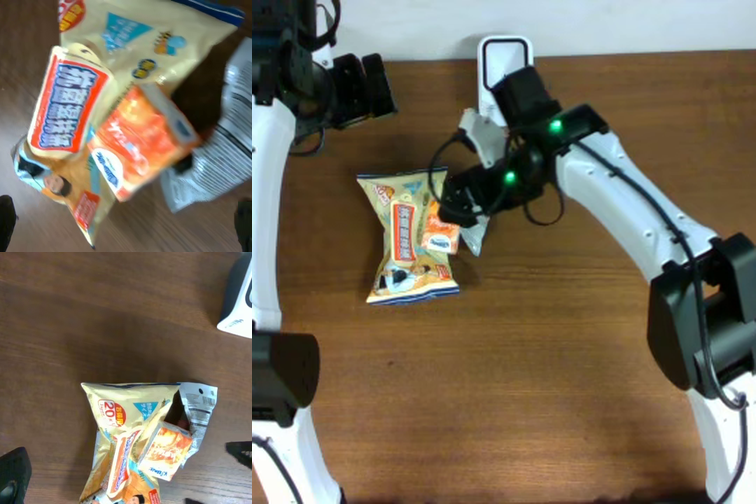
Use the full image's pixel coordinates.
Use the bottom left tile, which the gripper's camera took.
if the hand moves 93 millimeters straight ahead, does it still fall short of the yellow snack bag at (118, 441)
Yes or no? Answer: Yes
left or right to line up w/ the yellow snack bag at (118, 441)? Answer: Going by the photo, left.
